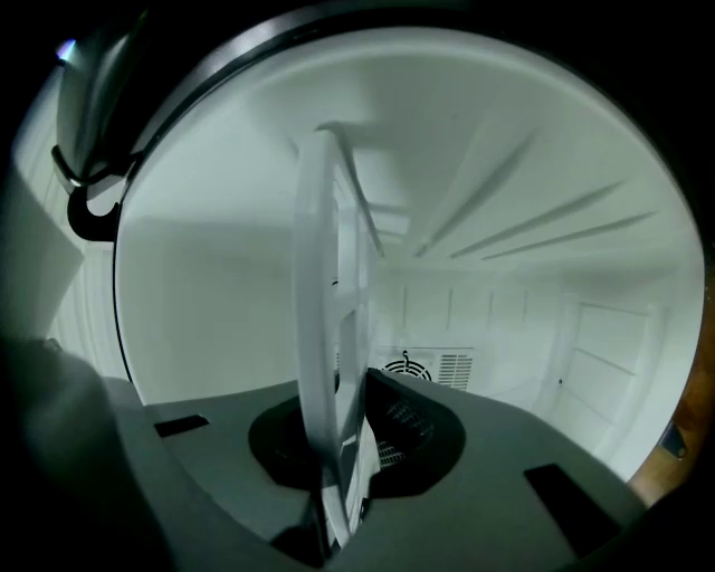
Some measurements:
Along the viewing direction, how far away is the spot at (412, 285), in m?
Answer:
0.211
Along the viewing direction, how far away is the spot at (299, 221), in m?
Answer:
0.044
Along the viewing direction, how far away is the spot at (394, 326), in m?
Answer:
0.215
